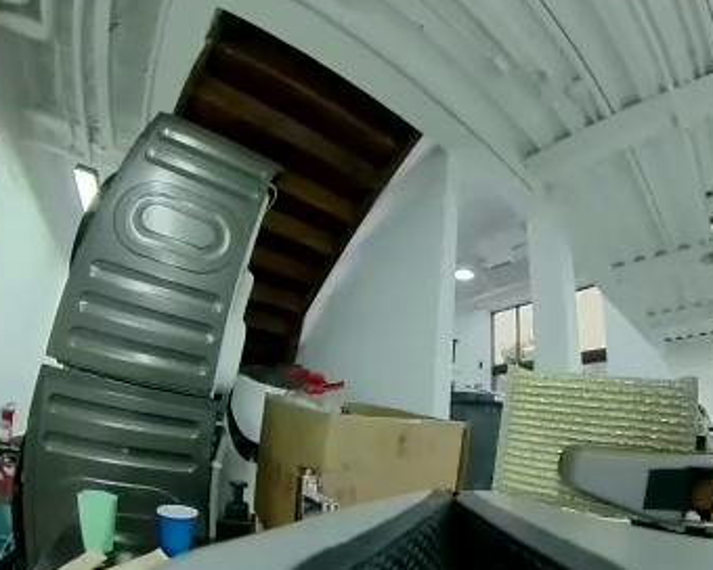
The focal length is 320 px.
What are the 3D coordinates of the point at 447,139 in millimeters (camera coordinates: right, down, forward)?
(469, -827, 1674)

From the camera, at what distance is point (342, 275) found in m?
2.413

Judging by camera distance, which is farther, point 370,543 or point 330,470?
point 330,470

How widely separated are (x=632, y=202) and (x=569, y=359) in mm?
1506

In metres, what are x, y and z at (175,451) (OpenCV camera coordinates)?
(-0.509, 0.418, 0.767)

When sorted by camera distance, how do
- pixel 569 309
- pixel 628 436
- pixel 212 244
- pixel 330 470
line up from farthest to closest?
pixel 569 309 > pixel 212 244 > pixel 330 470 > pixel 628 436

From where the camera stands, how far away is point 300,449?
31.61 inches

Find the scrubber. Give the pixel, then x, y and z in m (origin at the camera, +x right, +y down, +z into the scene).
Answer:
(594, 424), at (0.129, 0.076, 0.130)

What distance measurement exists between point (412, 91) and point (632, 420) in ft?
5.562

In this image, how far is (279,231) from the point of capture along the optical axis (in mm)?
2091

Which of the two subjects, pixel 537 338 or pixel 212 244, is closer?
pixel 212 244

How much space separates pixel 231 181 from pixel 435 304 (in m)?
0.943

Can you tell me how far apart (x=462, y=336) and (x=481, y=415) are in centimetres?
321.7

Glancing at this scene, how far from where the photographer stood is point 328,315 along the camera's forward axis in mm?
2412

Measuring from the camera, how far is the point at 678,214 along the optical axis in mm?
1751

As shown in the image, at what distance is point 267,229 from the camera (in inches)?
81.36

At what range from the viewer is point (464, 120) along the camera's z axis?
5.047 ft

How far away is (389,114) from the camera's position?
1.853 m
